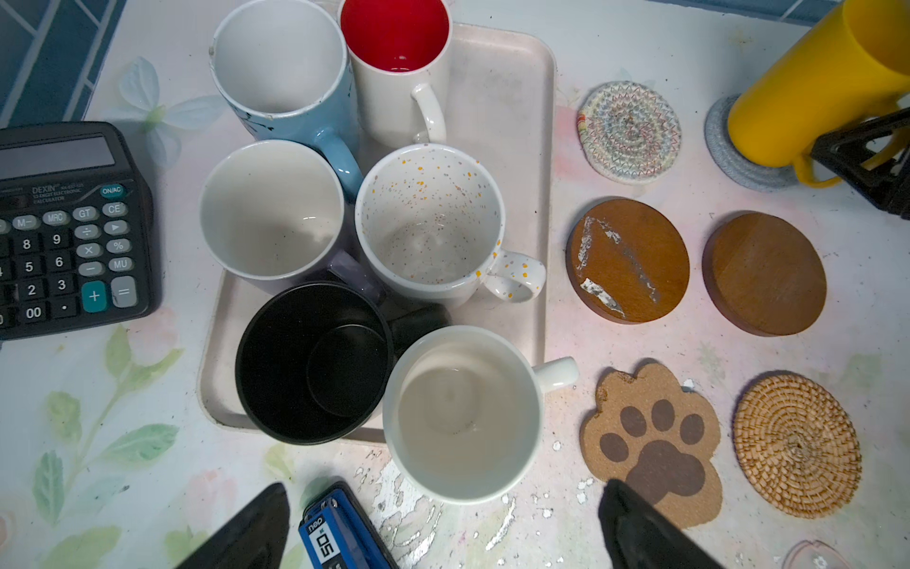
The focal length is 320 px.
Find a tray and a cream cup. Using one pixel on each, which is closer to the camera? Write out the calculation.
Tray: pixel (496, 83), depth ≈ 32.8 cm
Cream cup: pixel (462, 414), depth ≈ 25.2 cm
Depths: 25.2 < 32.8
Closer to the camera: cream cup
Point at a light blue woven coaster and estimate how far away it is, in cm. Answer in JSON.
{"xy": [738, 162], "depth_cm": 32.2}
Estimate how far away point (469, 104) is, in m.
0.321
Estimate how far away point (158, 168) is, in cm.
28.9
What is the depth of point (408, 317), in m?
0.203
